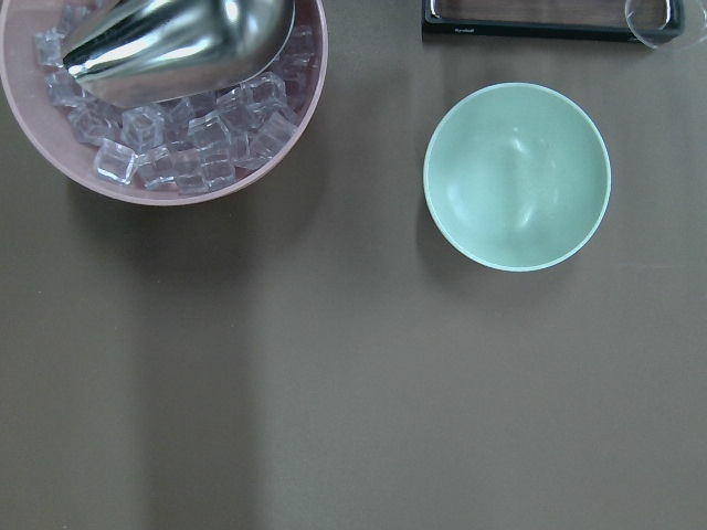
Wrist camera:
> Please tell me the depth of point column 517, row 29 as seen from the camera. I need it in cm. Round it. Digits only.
42
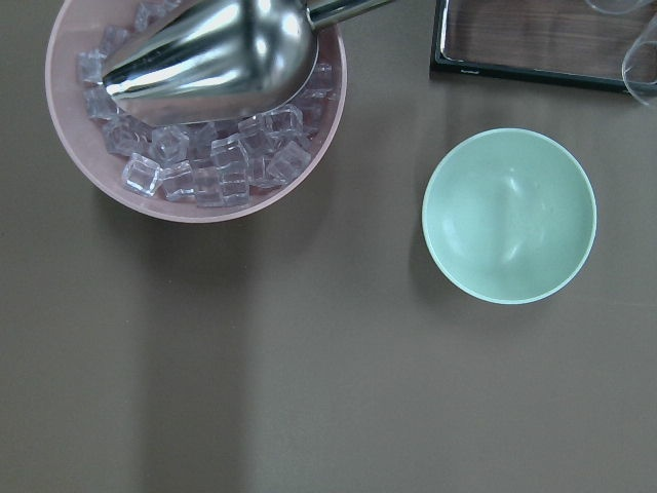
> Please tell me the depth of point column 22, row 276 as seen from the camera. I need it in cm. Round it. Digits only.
40
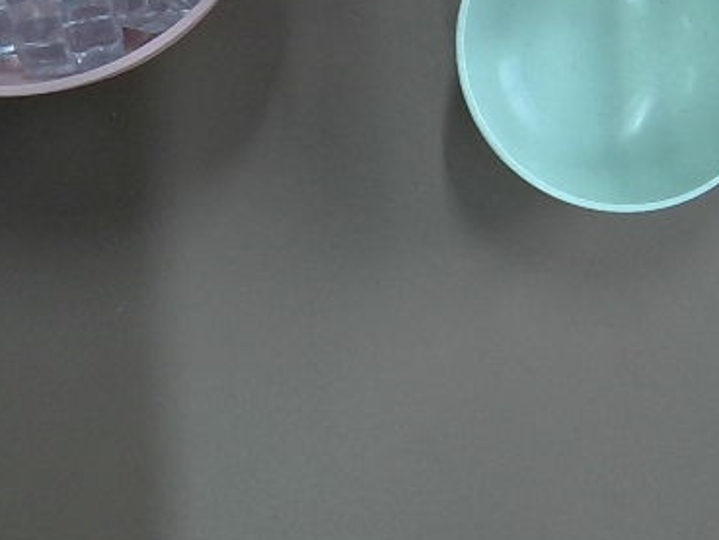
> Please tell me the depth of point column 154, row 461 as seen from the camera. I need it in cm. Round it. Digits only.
41
